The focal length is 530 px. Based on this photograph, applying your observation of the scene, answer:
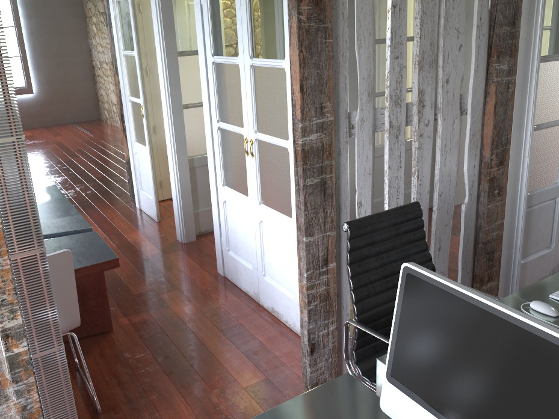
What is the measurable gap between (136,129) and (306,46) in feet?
11.0

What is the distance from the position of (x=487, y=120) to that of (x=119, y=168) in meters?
5.44

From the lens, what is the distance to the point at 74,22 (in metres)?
10.5

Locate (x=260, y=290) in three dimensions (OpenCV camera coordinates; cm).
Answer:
(-13, 53, 356)

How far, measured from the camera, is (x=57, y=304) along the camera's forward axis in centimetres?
239

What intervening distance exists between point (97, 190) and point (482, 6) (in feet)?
16.0

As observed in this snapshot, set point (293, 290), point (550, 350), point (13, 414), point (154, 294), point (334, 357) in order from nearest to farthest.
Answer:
point (550, 350)
point (13, 414)
point (334, 357)
point (293, 290)
point (154, 294)

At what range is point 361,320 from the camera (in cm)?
217

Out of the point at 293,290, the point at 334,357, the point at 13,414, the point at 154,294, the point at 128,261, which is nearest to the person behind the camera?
the point at 13,414

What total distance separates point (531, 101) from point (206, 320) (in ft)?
7.77

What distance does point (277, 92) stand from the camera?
2.88 metres

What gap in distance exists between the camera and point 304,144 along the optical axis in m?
2.27

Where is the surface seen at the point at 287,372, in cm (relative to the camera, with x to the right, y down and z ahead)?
(4, 88, 292)

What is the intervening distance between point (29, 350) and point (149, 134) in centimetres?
318

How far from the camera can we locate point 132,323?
3464mm

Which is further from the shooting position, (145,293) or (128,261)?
(128,261)

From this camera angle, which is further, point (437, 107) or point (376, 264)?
point (437, 107)

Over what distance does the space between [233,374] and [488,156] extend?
1859 millimetres

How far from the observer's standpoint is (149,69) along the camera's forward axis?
534cm

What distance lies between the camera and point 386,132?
258 centimetres

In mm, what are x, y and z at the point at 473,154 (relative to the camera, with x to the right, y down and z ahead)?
(1088, -311, 2974)

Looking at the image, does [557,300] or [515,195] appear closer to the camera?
[557,300]

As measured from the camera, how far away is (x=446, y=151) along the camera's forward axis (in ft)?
9.32
